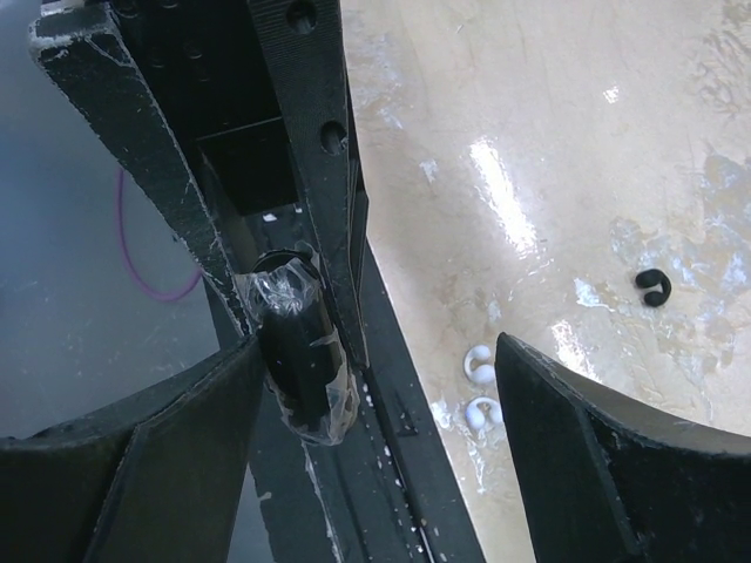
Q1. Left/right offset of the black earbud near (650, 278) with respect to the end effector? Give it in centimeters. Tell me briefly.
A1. Should be 19.1 cm right.

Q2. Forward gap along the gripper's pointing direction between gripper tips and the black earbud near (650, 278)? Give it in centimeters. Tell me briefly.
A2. Looks like 13.4 cm.

